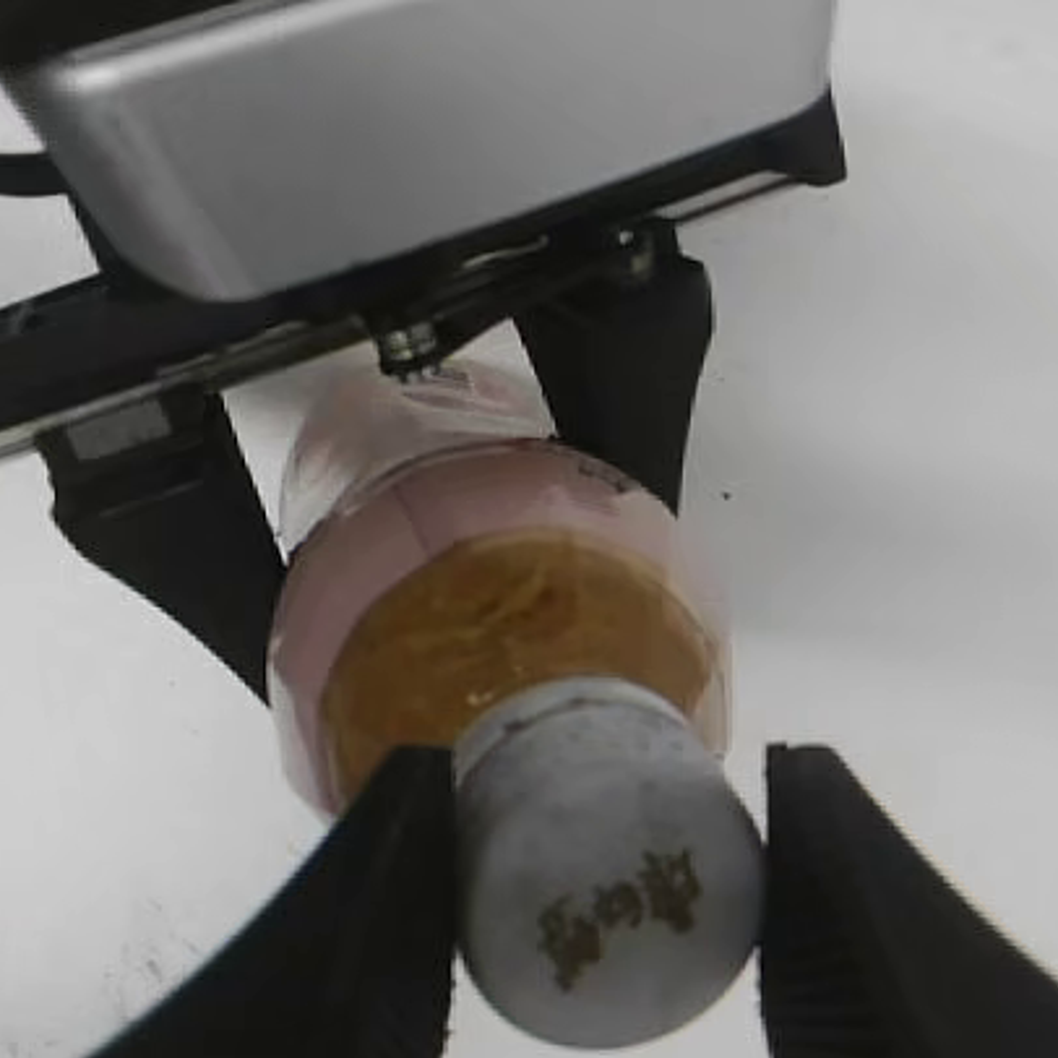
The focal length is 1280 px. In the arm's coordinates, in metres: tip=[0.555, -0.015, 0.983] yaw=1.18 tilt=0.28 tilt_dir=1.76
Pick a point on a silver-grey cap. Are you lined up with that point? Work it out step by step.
Silver-grey cap: at (608, 897)
Going straight down, the gripper lands at: (615, 846)
Offset right in the picture: about -0.005 m
Offset up in the picture: about 0.005 m (as if seen from straight overhead; perspective puts the point's pixel below the landing spot)
Picture right, in the arm's axes = (cos(yaw), sin(yaw)) = (cos(1.18), sin(1.18)) = (0.381, 0.925)
Picture up, in the arm's axes = (-sin(yaw), cos(yaw)) = (-0.925, 0.381)
Move = offset right * picture right + offset up * picture up = -0.005 * (0.381, 0.925) + 0.005 * (-0.925, 0.381) = (-0.007, -0.003) m
Goal = tip + move = (0.555, -0.015) + (-0.007, -0.003) = (0.548, -0.018) m
Distance to move = sqrt((-0.007)^2 + (-0.003)^2) = 0.008 m
Lined up (within 0.02 m)? 0.008 < 0.02, so yes
